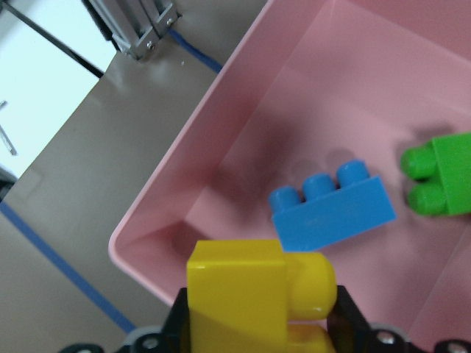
Input: move needed by the fingertips to reach the green block, gripper frame
Round it.
Output: 6 inches right, 2 inches up, 5 inches forward.
